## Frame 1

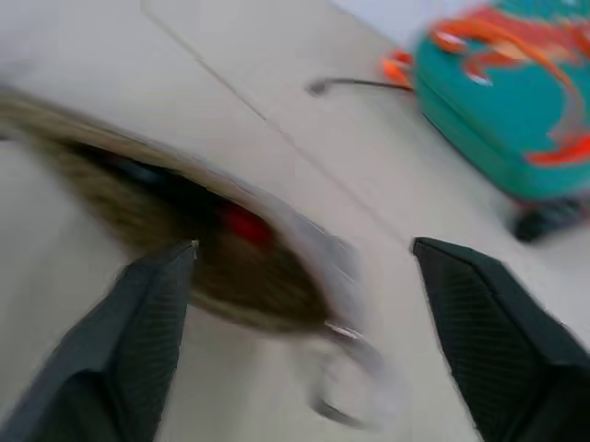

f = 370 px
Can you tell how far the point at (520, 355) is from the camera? 2.4 in
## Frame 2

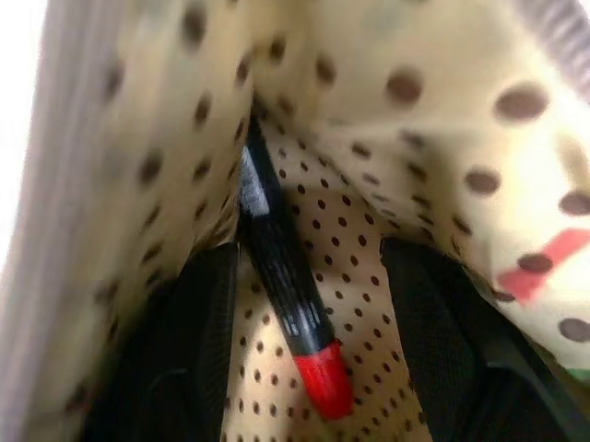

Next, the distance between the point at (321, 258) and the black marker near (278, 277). 0.6 in
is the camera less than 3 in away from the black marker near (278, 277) no
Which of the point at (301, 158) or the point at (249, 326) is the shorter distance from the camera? the point at (301, 158)
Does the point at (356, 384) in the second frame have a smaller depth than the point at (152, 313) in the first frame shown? no
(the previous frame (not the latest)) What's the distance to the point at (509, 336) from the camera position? 2.5 in
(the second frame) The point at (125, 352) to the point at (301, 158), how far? 2.6 in
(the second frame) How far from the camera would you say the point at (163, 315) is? 2.6 in
